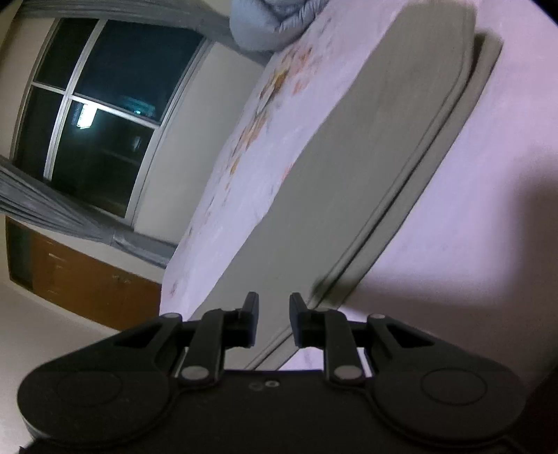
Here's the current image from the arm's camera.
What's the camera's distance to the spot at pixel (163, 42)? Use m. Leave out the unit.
1.32
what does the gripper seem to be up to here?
it looks like it's folding a grey piece of clothing on the bed.
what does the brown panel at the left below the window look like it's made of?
wood
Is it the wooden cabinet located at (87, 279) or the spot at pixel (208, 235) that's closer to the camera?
spot at pixel (208, 235)
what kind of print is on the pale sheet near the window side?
orange-brown floral or leafy print
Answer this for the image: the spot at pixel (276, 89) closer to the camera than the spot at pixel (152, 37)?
Yep
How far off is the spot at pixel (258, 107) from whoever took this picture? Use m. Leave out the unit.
0.71
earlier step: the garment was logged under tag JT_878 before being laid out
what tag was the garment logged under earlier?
JT_878
